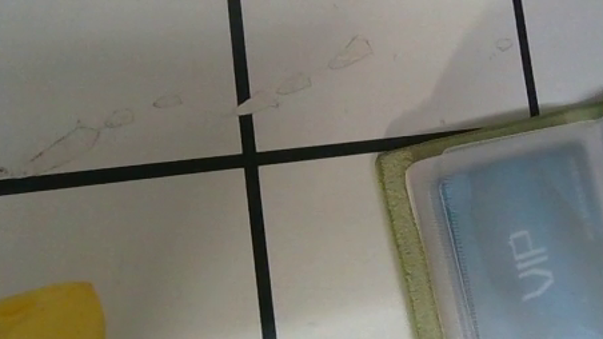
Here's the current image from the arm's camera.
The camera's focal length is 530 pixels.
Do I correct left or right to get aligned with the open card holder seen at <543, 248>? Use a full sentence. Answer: In this image, the open card holder seen at <543, 248> sits on the gripper's right.
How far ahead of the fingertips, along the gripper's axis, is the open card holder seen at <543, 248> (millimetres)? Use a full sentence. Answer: Measured along the approach axis, the fingertips are short of the open card holder seen at <543, 248> by 60 mm.
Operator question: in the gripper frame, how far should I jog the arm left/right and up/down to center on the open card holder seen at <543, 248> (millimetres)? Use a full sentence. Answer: The in-plane displacement from the gripper axis to the open card holder seen at <543, 248> amounts to 57 mm right and 37 mm down.
